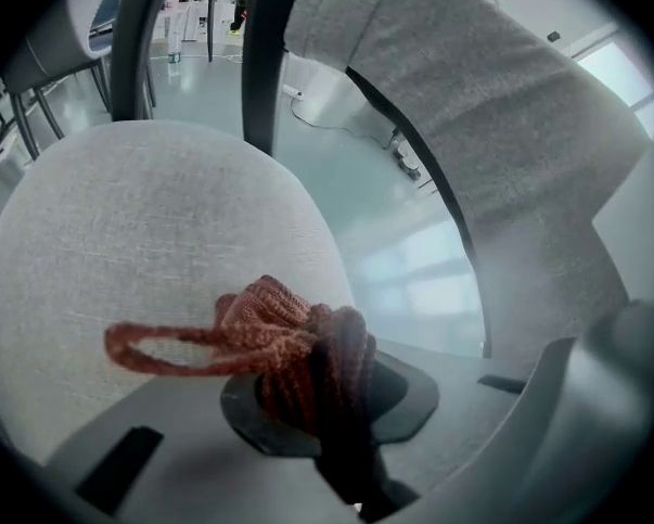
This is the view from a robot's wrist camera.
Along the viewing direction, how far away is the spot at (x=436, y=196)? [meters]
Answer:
1.642 m
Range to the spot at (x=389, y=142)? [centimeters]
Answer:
138.8 cm
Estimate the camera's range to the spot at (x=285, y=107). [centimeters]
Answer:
78.2 cm
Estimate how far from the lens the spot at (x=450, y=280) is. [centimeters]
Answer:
125.9 cm
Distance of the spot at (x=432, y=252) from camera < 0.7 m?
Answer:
nope
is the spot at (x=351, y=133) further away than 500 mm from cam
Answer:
yep
